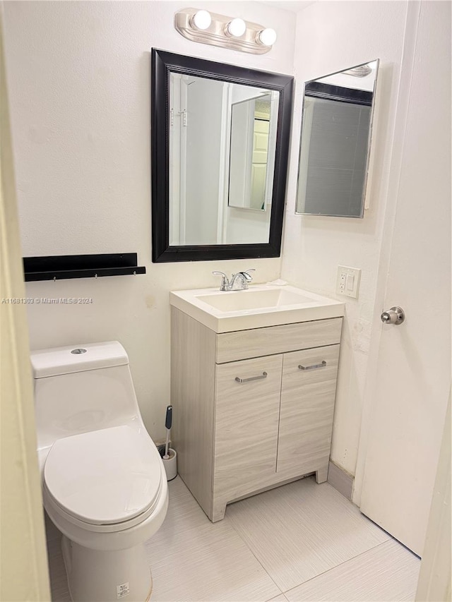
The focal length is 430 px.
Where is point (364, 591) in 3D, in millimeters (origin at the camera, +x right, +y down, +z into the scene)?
(488, 1026, 1533)

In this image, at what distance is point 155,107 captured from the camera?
1818 millimetres

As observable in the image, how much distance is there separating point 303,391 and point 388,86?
50.1 inches

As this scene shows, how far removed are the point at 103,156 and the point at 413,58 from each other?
122cm

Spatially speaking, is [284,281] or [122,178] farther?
[284,281]

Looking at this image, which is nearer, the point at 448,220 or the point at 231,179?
the point at 448,220

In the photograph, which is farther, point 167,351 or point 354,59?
point 167,351

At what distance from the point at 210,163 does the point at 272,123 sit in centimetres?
37

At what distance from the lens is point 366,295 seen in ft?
5.97

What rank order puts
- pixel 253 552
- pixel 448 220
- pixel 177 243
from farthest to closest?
pixel 177 243
pixel 253 552
pixel 448 220

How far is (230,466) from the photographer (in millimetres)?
1818

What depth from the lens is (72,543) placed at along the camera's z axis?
1.45 meters

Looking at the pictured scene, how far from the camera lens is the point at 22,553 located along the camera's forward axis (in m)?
0.56

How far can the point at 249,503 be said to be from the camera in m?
1.96

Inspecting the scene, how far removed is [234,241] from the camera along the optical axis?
2.15 metres

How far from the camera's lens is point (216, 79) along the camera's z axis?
1922 millimetres

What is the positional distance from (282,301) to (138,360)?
2.49 ft

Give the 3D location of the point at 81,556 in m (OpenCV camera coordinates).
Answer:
(-0.47, 0.83, 1.41)

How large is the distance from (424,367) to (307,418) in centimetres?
61

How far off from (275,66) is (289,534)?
2095 millimetres

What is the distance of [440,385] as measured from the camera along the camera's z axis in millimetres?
1525

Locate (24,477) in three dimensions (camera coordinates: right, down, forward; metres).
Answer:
(-0.25, 0.22, 0.55)

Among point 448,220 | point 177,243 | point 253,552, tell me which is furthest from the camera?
point 177,243
